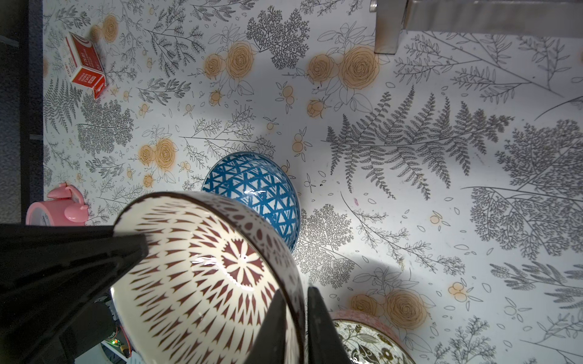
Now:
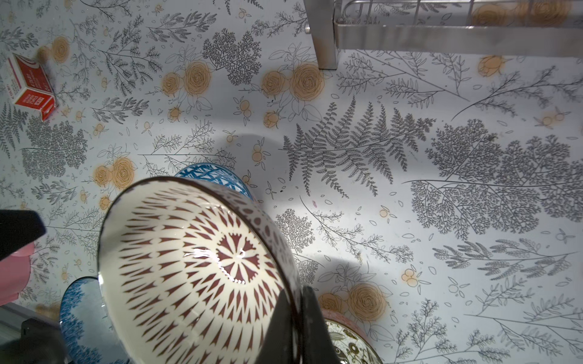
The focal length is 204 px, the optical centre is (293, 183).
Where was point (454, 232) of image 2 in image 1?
[519, 249]
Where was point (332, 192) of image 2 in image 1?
[376, 191]
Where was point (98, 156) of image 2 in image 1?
[142, 136]
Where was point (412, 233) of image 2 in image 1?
[467, 244]
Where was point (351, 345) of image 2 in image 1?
[384, 350]
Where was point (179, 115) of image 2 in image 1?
[220, 98]
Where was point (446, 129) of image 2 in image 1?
[526, 129]
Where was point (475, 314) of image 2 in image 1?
[534, 341]
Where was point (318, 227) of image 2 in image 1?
[358, 226]
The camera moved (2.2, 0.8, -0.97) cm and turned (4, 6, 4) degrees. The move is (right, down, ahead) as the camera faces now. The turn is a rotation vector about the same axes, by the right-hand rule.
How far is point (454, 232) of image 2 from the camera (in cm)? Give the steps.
Same point in image 1: (519, 249)
Lens distortion: small
Corrected for the turn = (519, 249) rotated by (-4, -6, -4) degrees = (484, 243)
Parallax in x = 484 - 454 = 30 px
Pixels from centre = 484 - 293 = 191 px
Depth = (focal length · move right - pixels from centre · move ahead) / parallax = (204 · 2.2 - 191 · (-0.97)) / 30 = (448.8 - (-185.27)) / 30 = 634.07 / 30 = 21.1 cm
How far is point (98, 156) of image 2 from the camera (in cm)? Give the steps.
Same point in image 1: (142, 136)
Lens distortion: small
Corrected for the turn = (142, 136) rotated by (-4, -6, -4) degrees = (106, 159)
Parallax in x = 106 - 98 = 8 px, too small to triangulate
Depth ≈ 31.0 cm
